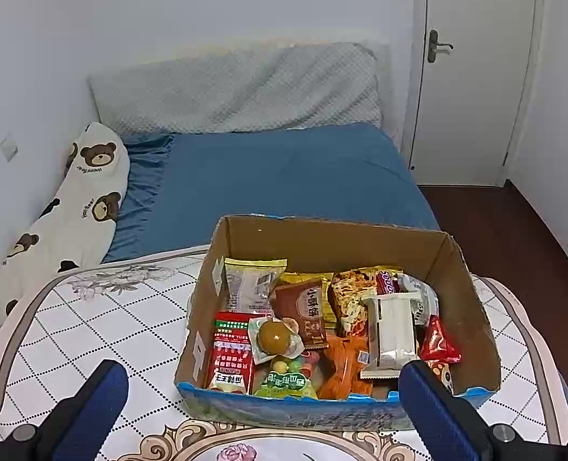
Give the pixel coordinates of the round yellow sweet. -> 274,337
Can you tell how far the blue sheet at pixel 281,174 is from the camera in inches? -> about 52.2 in
At which pixel can you see the bear-print bolster, and how far away, in inches? -> 80,206, 43.3 in
